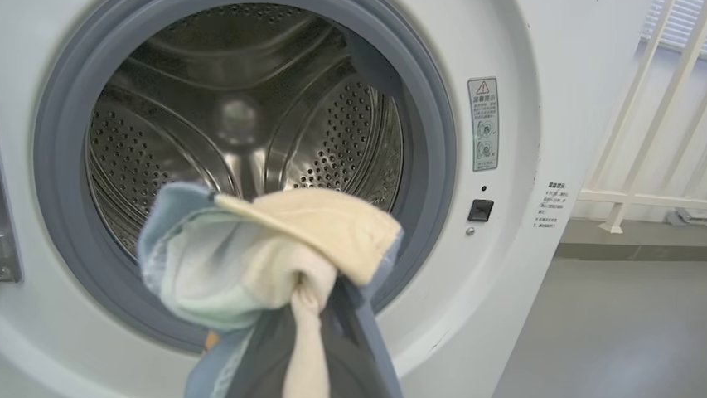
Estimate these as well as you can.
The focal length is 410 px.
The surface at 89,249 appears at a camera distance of 29 centimetres.
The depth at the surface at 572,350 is 97 centimetres.
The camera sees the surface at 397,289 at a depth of 40 centimetres.
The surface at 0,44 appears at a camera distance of 23 centimetres.
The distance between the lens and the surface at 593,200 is 147 centimetres.
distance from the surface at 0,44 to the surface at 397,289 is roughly 36 centimetres
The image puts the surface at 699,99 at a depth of 141 centimetres.
